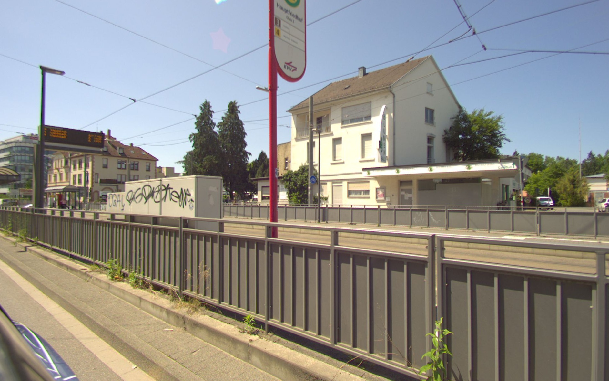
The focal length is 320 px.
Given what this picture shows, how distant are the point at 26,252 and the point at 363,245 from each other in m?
9.03

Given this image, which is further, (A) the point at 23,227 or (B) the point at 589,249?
(A) the point at 23,227

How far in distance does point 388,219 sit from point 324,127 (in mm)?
18758

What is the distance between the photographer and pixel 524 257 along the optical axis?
8.16 metres

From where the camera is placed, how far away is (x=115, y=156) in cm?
7370

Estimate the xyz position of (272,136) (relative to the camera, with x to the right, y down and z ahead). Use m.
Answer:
(-0.30, -0.50, 3.06)

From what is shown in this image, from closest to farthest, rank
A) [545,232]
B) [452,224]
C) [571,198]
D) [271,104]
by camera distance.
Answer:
[271,104] → [545,232] → [452,224] → [571,198]

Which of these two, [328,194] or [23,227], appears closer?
[23,227]

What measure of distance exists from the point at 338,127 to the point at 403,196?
334 inches

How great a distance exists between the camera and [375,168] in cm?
2406

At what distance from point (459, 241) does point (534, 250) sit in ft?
5.99

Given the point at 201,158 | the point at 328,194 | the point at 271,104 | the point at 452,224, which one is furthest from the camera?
the point at 201,158

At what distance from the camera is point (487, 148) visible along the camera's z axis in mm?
28919

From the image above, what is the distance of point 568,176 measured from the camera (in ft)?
186

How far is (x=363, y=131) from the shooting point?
1075 inches

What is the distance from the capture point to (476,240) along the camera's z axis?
9396 mm

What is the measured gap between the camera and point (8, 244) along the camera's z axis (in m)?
9.24

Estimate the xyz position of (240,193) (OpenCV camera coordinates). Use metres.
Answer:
(-9.76, 0.40, 49.19)

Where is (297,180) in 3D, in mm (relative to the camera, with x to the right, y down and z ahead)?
(-670, -910, 31160)

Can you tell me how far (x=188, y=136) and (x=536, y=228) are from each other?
4583 cm

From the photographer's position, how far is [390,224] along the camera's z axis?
13992 millimetres

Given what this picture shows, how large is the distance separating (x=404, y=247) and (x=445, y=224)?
3.60m

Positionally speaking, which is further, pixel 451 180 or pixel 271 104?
pixel 451 180
